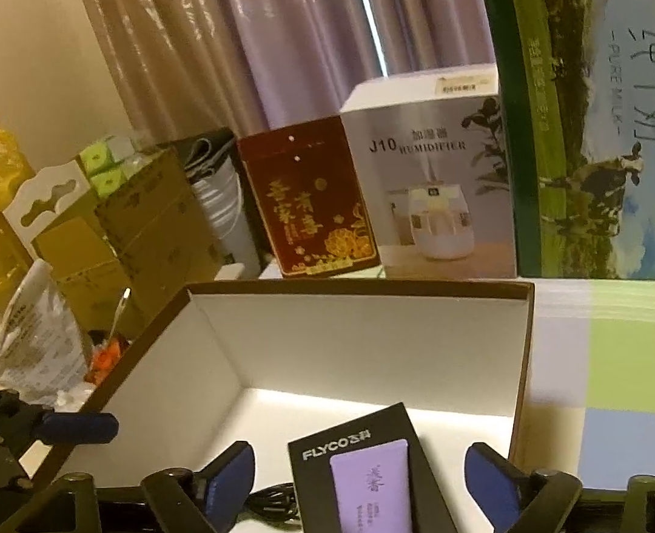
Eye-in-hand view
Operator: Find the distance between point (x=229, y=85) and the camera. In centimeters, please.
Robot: 134.4 centimeters
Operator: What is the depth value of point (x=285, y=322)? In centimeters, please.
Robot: 30.5 centimeters
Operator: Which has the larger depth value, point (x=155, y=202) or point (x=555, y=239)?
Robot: point (x=155, y=202)
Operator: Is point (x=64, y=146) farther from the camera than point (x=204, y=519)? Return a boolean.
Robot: true
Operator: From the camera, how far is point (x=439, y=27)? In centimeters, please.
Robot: 108.0 centimeters
